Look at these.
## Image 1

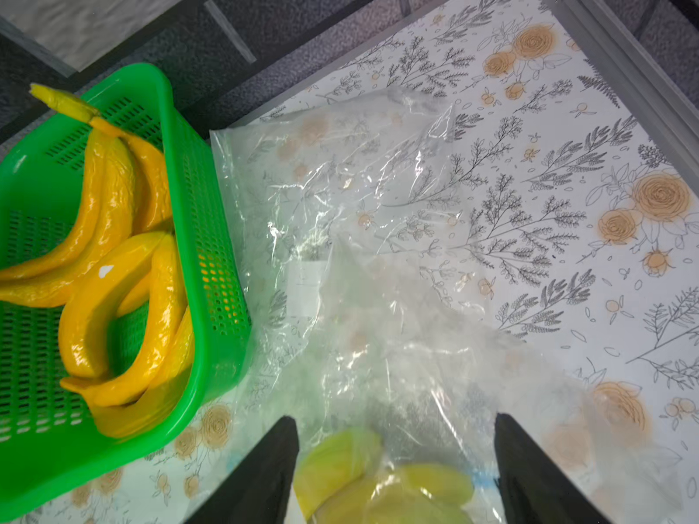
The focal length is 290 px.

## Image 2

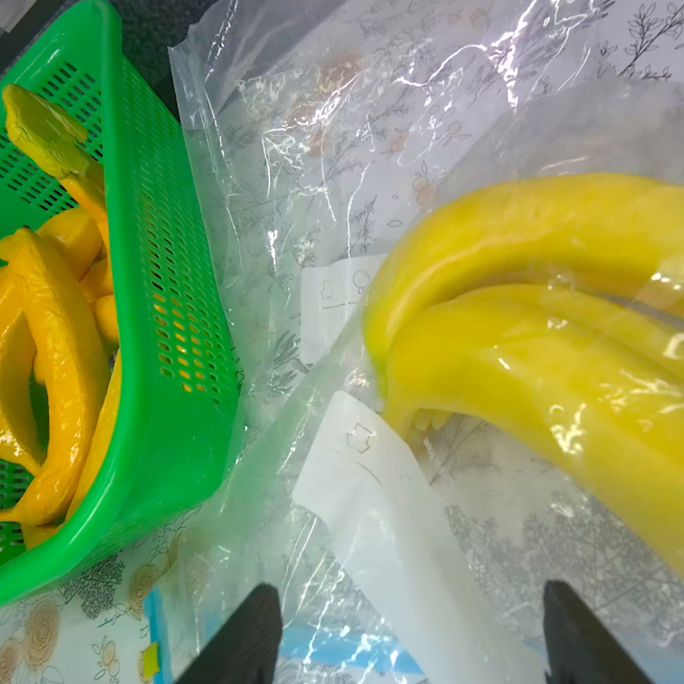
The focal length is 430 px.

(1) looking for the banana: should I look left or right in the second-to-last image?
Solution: Left.
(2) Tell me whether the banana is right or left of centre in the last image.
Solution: Right.
